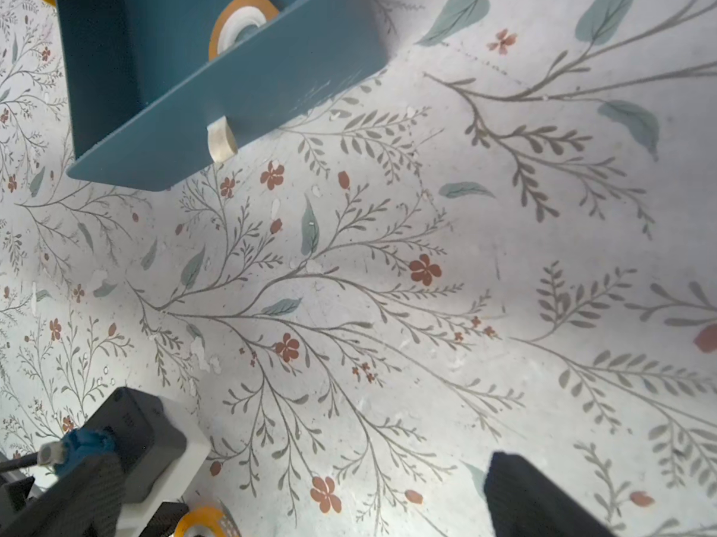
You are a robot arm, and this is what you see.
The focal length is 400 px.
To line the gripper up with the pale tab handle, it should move 4.5 cm left and 4.1 cm up.
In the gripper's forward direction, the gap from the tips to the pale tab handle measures 15.5 cm.
